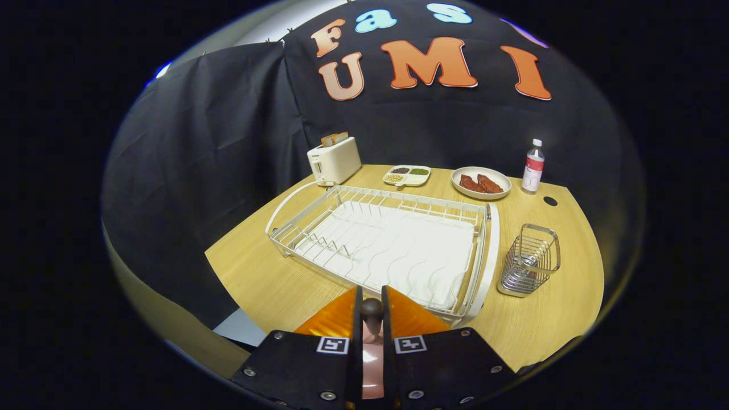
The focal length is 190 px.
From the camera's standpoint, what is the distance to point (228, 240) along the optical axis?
1.575ft

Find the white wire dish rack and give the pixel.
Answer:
(393,245)

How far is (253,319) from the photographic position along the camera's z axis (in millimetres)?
234

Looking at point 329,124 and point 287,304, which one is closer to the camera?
point 287,304

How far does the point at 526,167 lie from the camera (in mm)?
381

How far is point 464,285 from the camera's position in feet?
0.80

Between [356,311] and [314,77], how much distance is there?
1094mm

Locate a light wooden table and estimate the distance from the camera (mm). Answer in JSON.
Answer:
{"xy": [285, 285], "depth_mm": 301}

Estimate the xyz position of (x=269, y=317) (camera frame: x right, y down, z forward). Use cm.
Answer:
(-17.6, 21.0, 24.0)

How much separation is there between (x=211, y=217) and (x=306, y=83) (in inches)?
37.41

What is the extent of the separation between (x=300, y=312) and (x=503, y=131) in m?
0.81

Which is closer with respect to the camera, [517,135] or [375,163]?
[517,135]

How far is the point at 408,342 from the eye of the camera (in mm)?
63

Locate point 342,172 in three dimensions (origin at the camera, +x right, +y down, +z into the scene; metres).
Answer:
(-0.097, -0.164, 0.645)

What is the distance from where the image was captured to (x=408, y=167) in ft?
2.22

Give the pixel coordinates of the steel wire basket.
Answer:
[529, 260]

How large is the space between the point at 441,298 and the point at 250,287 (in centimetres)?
36.6

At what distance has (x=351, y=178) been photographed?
0.70m

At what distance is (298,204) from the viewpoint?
57.9 cm
